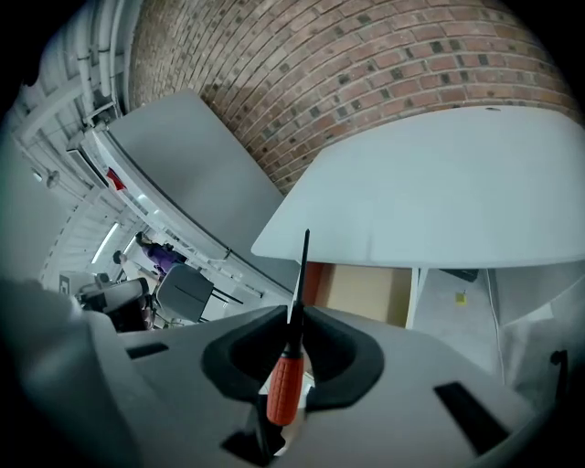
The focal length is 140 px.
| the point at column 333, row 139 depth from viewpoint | 55.4 cm |
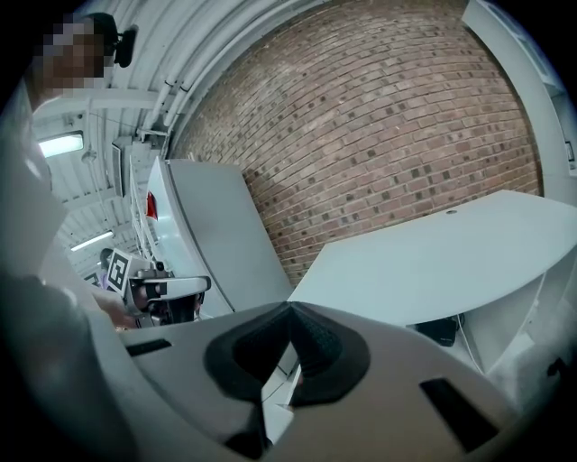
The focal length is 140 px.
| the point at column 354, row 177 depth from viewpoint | 67.9 cm |
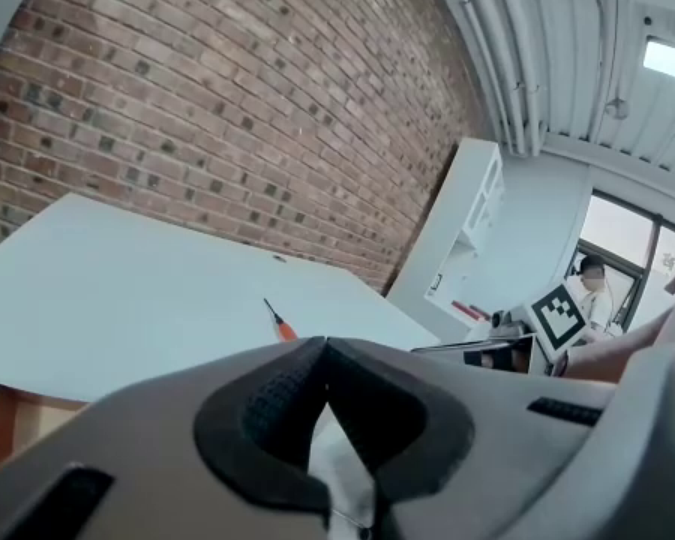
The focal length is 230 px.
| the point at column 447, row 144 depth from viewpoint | 143.2 cm |
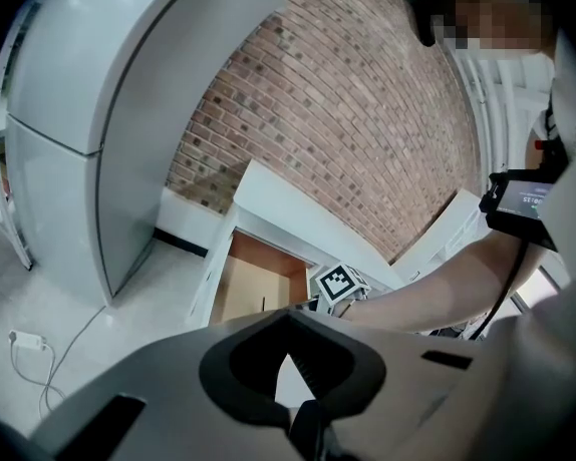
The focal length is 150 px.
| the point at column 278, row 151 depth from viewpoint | 79.1 cm |
